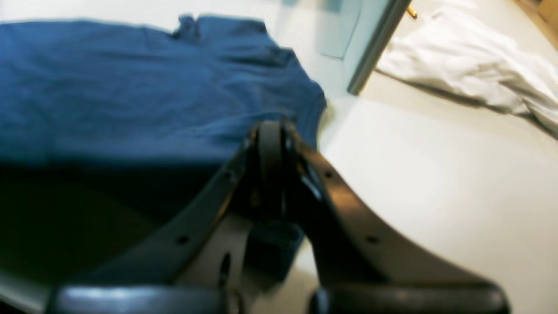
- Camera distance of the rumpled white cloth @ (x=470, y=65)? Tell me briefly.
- 0.454 metres.
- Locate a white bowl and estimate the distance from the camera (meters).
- I don't see a white bowl.
